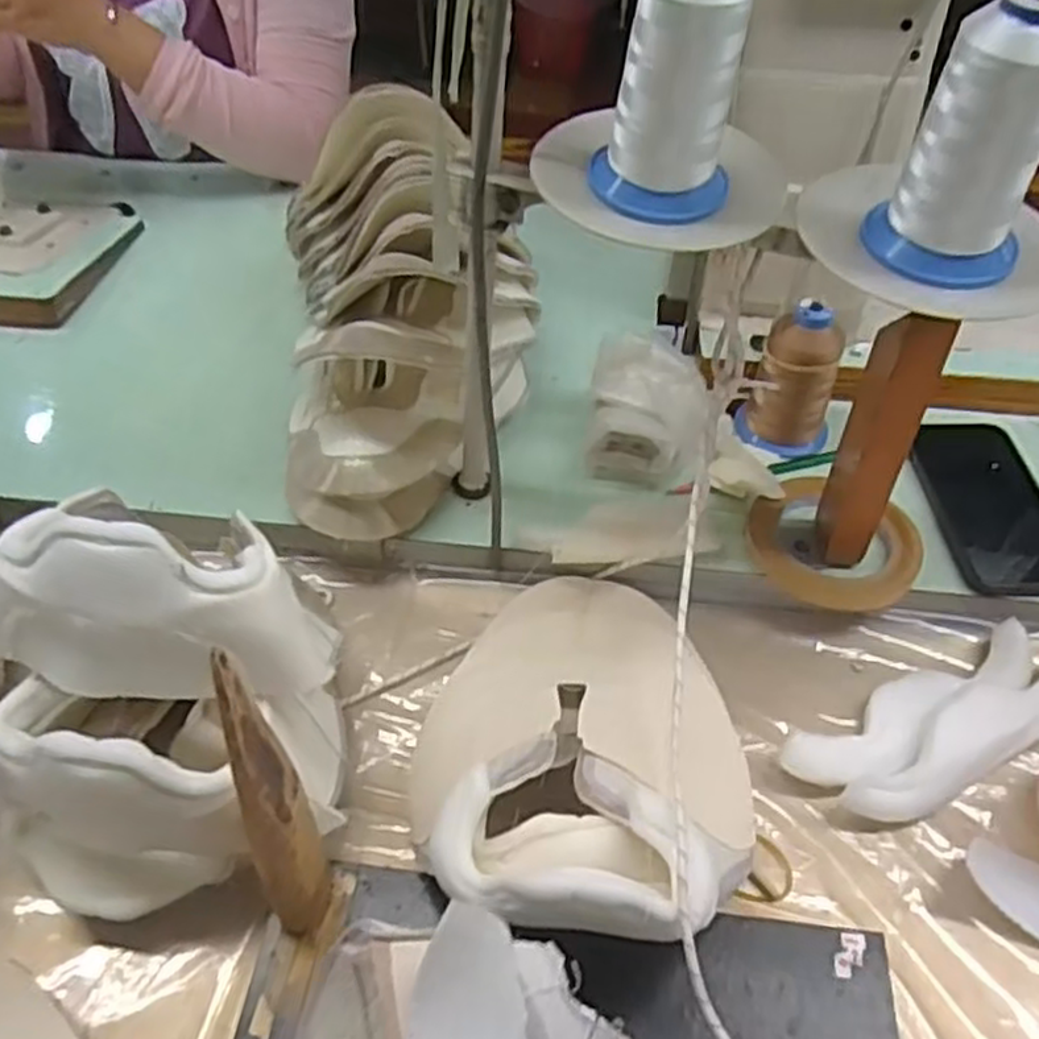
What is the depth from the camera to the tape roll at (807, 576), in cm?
62.0
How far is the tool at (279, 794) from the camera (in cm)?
38.2
